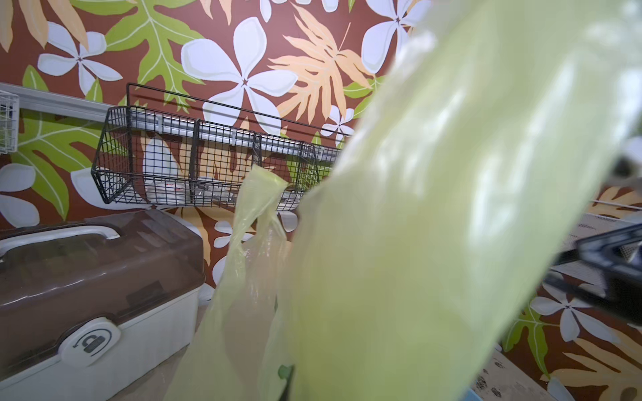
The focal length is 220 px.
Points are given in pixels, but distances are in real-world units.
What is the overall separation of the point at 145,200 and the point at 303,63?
1.338ft

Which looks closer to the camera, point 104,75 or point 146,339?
point 146,339

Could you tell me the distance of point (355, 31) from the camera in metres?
0.54

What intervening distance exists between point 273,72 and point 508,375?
85.7 cm

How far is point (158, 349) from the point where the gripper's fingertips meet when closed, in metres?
0.44

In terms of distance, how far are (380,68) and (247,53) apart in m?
0.34

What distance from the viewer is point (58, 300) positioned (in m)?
0.25

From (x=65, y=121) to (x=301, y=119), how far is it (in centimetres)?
43.0

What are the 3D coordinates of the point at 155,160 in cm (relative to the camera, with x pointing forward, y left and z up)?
(45.5, 33.2, 7.1)

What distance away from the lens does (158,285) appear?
0.34 metres

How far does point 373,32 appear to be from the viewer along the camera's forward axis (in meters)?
0.56

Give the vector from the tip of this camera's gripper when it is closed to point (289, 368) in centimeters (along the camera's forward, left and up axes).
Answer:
(-3.7, 0.8, 0.9)

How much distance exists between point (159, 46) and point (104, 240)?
0.33 metres

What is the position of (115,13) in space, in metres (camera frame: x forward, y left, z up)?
(0.371, 0.337, 0.288)

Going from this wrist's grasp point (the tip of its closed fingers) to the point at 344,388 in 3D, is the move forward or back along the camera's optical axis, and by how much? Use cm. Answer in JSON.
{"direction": "back", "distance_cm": 3.5}

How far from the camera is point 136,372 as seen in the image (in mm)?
356

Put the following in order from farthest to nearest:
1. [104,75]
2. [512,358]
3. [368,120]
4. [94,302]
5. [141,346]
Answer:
[512,358], [104,75], [141,346], [94,302], [368,120]

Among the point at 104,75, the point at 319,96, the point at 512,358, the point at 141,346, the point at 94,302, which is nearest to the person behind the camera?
the point at 94,302

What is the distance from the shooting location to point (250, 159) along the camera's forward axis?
1.735 ft

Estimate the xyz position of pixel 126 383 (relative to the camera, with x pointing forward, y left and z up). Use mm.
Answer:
(350, 301, -272)

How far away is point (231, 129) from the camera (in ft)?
1.54

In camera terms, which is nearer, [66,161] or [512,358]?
[66,161]

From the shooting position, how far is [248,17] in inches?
17.56

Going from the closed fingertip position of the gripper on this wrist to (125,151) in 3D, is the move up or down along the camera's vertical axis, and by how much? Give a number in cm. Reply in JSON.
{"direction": "up", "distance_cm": 13.4}

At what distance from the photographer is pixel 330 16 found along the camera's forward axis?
19.95 inches

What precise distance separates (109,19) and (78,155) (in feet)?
0.74

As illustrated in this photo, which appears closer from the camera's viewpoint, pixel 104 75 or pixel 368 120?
pixel 368 120
